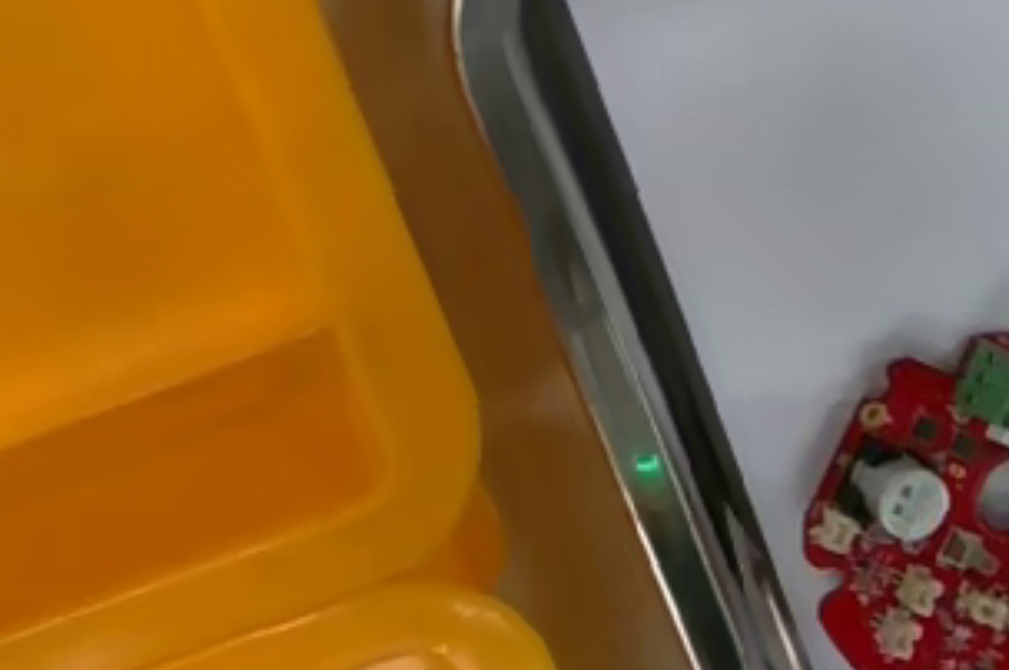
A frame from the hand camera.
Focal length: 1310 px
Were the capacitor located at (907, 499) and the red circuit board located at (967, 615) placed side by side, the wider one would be the red circuit board.
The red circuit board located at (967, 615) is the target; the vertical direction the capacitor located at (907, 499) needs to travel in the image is down.
